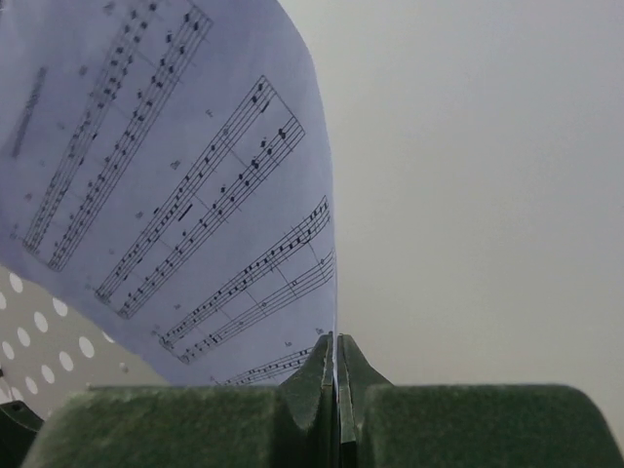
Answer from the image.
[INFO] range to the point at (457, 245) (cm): 52.4
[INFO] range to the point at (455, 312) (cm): 54.7
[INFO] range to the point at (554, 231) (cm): 45.9
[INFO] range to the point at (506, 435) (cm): 3.0
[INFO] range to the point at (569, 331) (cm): 47.4
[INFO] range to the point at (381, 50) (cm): 51.9
